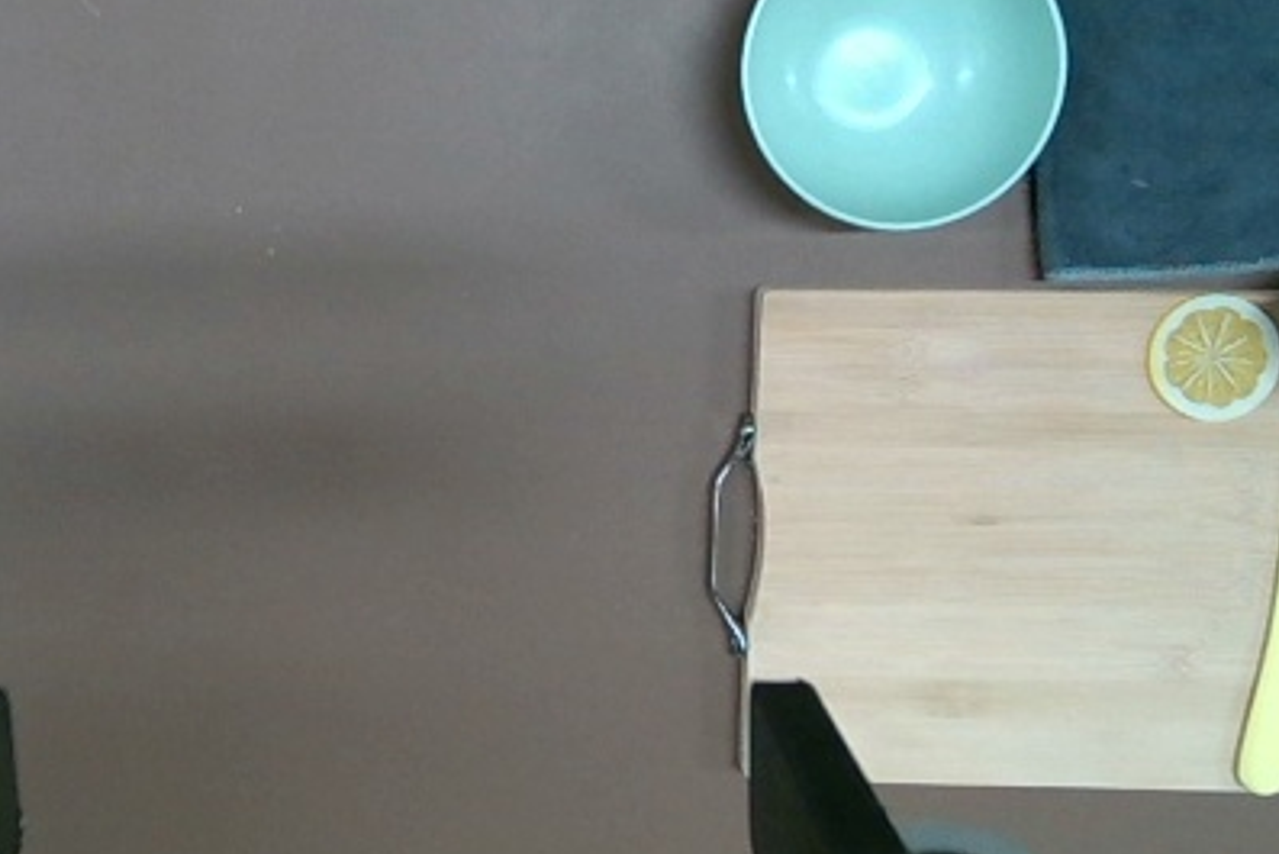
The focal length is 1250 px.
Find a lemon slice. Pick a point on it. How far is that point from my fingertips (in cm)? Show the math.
Where the fingertips would meet: pixel (386, 703), depth ≈ 16.4 cm
Lemon slice: pixel (1216, 349), depth ≈ 55.8 cm
Forward = object depth − fingertip depth = 55.8 − 16.4 = 39.4 cm
Right of the fingertips ≈ 34.8 cm
Down from the fingertips ≈ -1.5 cm
Distance = √(forward² + right² + down²) = √(39.4² + 34.8² + (-1.5)²) = 52.6 cm
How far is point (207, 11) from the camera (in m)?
0.574
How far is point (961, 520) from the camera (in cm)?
57.4
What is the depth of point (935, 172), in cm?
54.2
